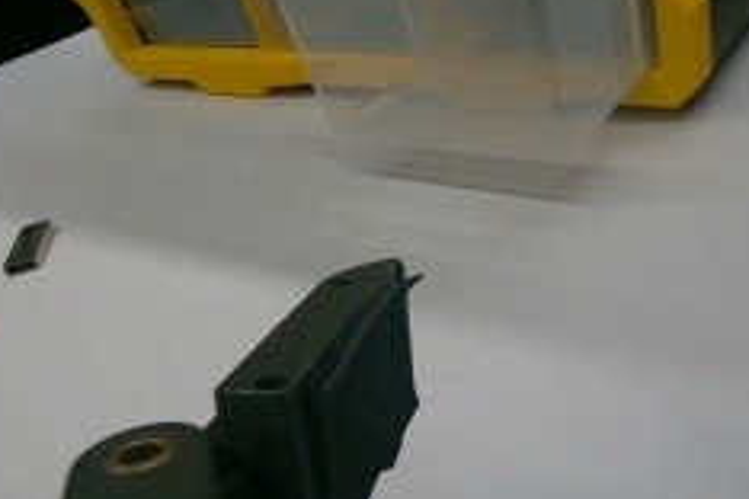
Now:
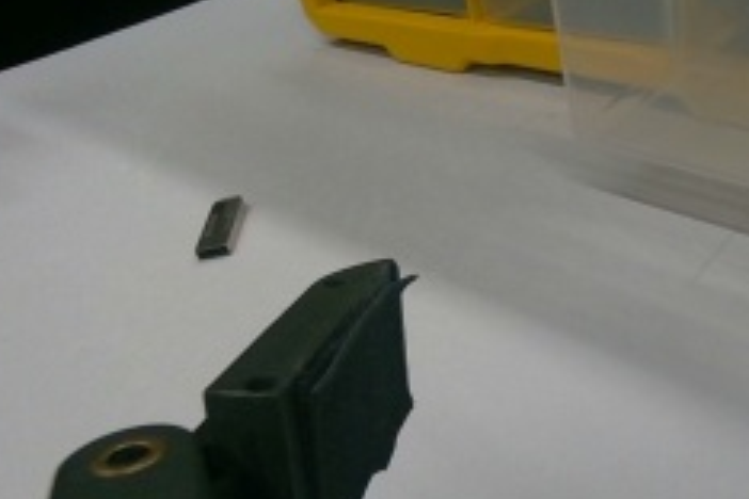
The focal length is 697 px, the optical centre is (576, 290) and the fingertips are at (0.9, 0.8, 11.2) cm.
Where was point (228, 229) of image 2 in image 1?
[36, 247]
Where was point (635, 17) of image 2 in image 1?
[377, 28]
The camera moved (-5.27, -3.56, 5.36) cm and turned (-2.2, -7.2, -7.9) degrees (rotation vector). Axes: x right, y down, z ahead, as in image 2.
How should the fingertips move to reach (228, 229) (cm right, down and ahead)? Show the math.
Same point in image 1: (36, 247)
Lens distortion: small
With the camera's turn undone = (36, 247) rotated by (2.2, 7.2, 7.9) degrees = (174, 162)
Parallax in y = 162 - 229 = -67 px
Pixels from centre = 162 - 290 = -128 px
Depth = (focal length · move down - pixels from centre · move ahead) / parallax = (697 · (-3.56) - (-128) · 5.36) / (-67) = (-2481.32 - (-686.08)) / (-67) = -1795.24 / (-67) = 26.8 cm
Right of the camera = (x - centre x) · depth / focal length = (228 - 576) · 26.8 / 697 = -13.4 cm
Down from the camera = (y - centre y) · depth / focal length = (229 - 290) · 26.8 / 697 = -2.3 cm
From the fingertips = (right, down, depth) - fingertips = (-13.4, -2.3, 26.8) - (0.9, 0.8, 11.2) = (-14.3, -3.1, 15.6) cm
If I closed now, would that point be between the fingertips? no
